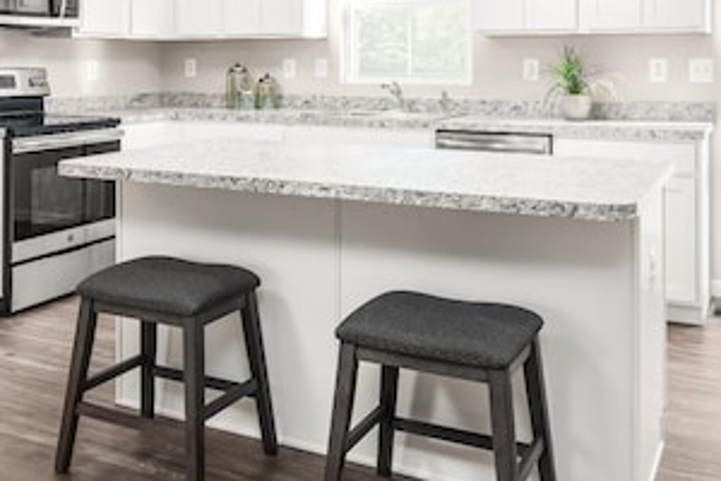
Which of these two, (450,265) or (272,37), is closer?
(450,265)

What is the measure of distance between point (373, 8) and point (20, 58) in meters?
2.12

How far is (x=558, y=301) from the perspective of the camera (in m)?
2.45

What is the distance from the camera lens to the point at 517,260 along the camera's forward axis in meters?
2.48

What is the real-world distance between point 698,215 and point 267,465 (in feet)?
8.32

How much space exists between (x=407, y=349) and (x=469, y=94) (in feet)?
11.6

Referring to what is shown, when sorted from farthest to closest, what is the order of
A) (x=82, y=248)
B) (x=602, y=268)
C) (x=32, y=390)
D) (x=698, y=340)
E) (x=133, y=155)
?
(x=82, y=248) > (x=698, y=340) > (x=32, y=390) > (x=133, y=155) > (x=602, y=268)

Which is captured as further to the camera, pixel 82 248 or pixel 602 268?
pixel 82 248

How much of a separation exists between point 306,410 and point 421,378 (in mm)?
420

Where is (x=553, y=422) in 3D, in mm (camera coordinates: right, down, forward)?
(509, 474, 2494)

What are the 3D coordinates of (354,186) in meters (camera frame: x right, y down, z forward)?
(-0.02, -0.14, 2.33)

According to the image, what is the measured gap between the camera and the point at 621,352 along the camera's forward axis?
2.40 m

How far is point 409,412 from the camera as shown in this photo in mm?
2685

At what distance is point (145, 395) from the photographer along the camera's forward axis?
299 cm

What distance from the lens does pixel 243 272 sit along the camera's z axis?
8.87 feet

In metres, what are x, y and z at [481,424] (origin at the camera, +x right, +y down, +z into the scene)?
(0.33, 0.50, 2.59)

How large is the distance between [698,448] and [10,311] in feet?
10.4

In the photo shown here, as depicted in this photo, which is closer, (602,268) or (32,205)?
(602,268)

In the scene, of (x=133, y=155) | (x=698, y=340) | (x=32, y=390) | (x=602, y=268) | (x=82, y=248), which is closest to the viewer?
(x=602, y=268)

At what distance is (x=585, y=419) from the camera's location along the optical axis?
2467mm

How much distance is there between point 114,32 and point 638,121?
3.07m

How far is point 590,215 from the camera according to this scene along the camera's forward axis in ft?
6.93

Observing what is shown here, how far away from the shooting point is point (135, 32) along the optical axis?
5680mm
